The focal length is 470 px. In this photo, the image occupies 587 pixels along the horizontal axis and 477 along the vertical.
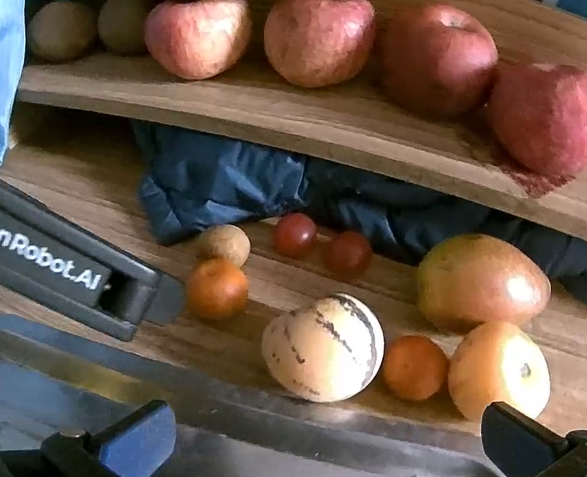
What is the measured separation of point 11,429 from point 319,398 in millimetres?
154

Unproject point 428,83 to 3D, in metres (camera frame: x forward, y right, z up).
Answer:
(0.229, 0.068, 0.081)

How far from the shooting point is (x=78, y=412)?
0.655ft

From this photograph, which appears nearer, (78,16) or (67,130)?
(78,16)

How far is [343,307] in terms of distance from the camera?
188mm

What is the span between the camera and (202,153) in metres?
0.269

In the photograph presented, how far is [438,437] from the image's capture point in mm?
180

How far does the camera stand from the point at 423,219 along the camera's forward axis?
25.4 centimetres

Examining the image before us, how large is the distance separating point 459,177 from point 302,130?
83 mm

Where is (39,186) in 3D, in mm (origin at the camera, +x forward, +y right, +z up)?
(323, -192, 44)

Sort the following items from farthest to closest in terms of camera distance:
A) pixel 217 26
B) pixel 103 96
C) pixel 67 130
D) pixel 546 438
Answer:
pixel 67 130 > pixel 103 96 > pixel 217 26 > pixel 546 438

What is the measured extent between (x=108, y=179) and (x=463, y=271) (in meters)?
0.249

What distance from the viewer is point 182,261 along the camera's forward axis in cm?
26.9

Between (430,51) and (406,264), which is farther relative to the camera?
(406,264)

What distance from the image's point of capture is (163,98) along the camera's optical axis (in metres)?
0.274

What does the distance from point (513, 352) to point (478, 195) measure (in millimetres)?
81

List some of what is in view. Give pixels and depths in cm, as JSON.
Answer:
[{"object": "metal tray", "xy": [259, 465], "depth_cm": 18.5}, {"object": "tiny orange", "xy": [414, 366], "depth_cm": 19.8}, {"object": "striped pale melon", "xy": [322, 347], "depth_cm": 18.0}, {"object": "mango", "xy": [481, 282], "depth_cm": 20.3}]

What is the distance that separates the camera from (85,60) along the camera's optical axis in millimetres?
322
